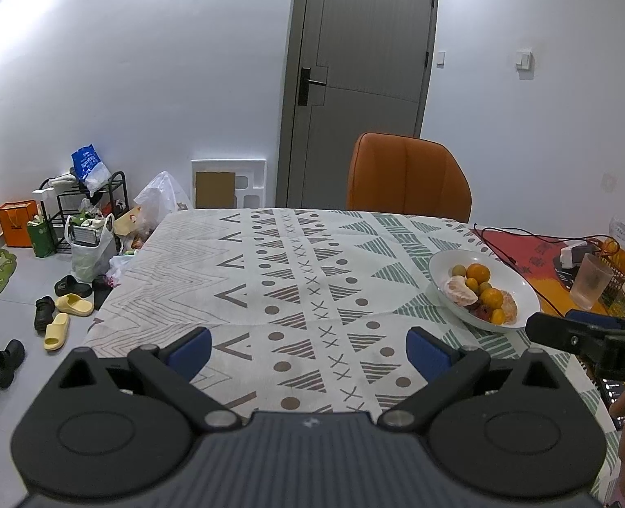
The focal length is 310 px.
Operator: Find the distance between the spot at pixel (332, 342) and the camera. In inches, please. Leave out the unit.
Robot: 13.8
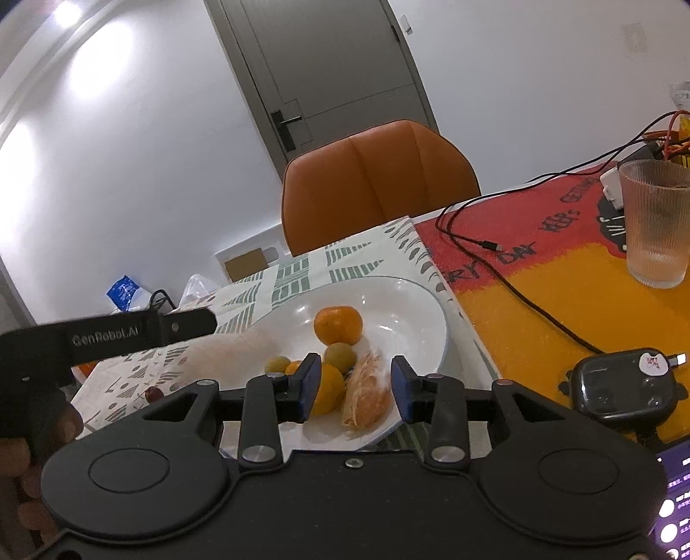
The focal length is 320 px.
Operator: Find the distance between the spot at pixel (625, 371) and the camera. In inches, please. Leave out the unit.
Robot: 5.4
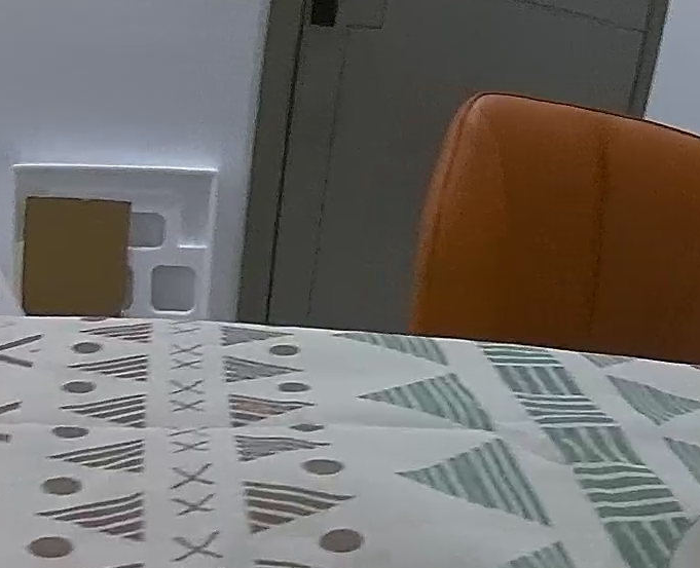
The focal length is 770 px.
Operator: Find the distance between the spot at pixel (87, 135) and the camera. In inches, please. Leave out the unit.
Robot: 63.5
